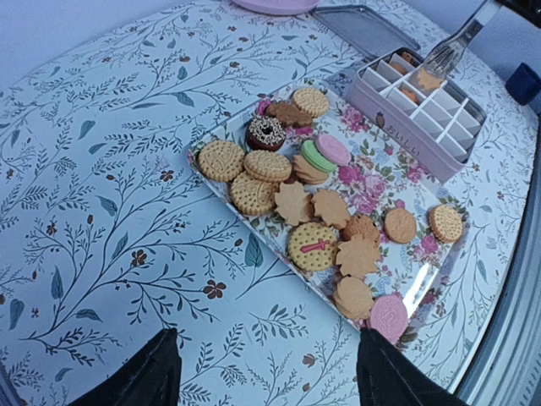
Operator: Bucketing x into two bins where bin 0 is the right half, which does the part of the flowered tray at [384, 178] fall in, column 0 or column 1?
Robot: Column 0.
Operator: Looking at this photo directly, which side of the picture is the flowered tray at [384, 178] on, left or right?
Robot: Right.
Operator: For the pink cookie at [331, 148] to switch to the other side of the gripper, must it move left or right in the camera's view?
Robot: Left.
